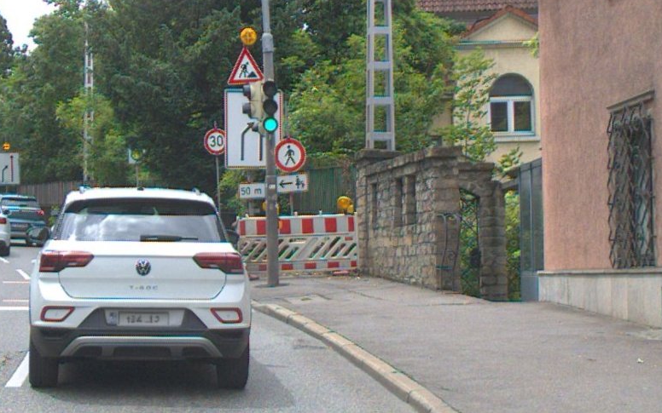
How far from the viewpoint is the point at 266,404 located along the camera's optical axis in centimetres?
1063

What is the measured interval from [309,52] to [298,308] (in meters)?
17.3

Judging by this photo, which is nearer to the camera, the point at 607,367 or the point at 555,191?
the point at 607,367

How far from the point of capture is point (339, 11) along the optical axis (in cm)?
3587

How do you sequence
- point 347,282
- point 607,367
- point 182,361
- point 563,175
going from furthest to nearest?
1. point 347,282
2. point 563,175
3. point 607,367
4. point 182,361

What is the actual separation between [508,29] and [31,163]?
34540mm

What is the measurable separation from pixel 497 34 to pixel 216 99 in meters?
9.69

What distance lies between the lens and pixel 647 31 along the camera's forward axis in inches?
579

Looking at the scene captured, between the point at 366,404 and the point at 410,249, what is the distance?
35.7 ft

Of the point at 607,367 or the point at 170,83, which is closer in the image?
the point at 607,367

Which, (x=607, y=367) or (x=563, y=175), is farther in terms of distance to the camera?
(x=563, y=175)

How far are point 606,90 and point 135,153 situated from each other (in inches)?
1141

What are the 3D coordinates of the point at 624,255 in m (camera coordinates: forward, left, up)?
(15.64, -3.23, -0.51)

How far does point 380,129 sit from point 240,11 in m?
5.36

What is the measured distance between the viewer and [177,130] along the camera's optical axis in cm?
3963

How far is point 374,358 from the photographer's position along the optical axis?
12913 millimetres

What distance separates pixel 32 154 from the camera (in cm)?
6993

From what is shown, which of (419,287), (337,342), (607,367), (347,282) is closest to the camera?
(607,367)

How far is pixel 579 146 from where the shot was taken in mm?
17189

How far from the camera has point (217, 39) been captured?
1317 inches

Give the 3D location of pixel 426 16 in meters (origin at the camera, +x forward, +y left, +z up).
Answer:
(37.41, -2.56, 4.88)

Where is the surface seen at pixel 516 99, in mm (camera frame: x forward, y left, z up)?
(40028, -5264, 2928)

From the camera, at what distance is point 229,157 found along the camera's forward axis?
29.1m
